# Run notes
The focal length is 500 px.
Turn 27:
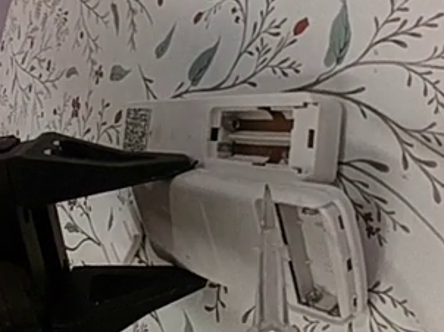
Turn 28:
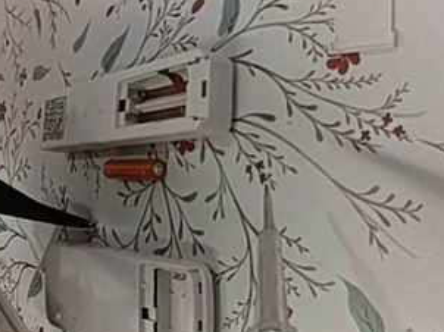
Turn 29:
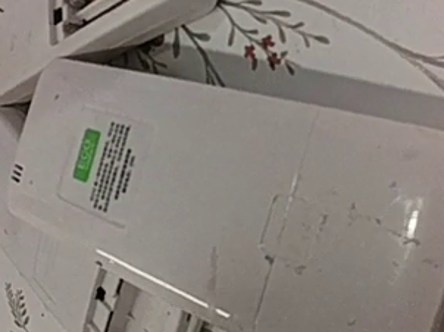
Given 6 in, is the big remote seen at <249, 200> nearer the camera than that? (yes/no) Yes.
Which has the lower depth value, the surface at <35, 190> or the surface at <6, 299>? The surface at <35, 190>.
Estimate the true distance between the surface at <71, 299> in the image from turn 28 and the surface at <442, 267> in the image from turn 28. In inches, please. 7.8 in.
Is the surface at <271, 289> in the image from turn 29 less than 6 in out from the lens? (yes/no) Yes.
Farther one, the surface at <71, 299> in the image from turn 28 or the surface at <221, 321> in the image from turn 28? The surface at <71, 299> in the image from turn 28.
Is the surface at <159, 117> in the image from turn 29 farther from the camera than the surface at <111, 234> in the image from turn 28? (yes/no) No.
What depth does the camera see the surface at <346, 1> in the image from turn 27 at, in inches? 7.8 in.
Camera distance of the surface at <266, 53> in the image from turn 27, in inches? 9.2 in.
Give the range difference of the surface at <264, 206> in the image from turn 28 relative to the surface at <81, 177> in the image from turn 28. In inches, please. -4.0 in.
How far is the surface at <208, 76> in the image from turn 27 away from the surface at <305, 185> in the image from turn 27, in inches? 4.5 in.
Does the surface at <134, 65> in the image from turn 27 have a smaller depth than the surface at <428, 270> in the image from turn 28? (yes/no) No.
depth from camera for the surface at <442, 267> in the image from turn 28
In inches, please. 5.8 in.
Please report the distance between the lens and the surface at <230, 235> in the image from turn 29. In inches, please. 4.4 in.
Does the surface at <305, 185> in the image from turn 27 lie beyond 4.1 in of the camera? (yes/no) Yes.
